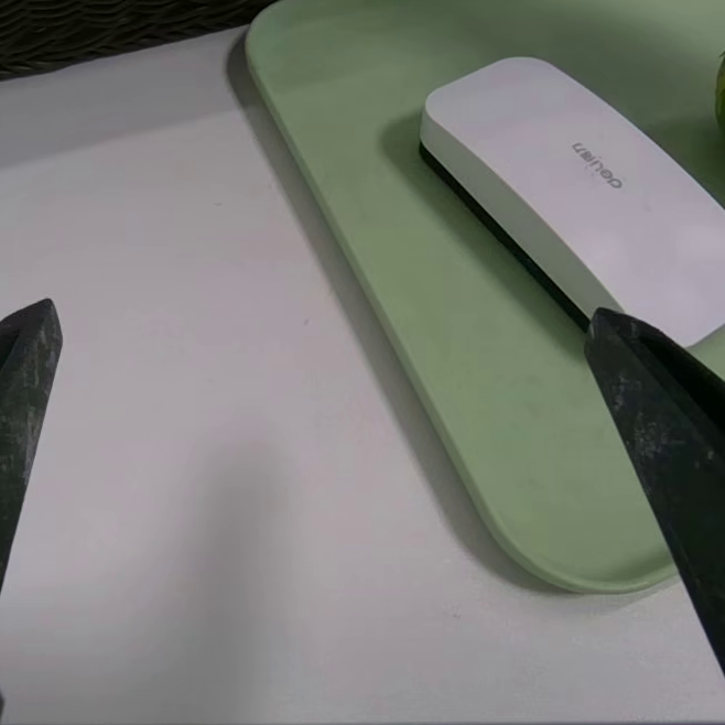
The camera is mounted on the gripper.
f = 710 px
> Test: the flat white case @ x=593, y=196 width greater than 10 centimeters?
no
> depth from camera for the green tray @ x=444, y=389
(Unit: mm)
~236 millimeters
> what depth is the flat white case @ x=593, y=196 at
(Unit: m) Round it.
~0.24 meters
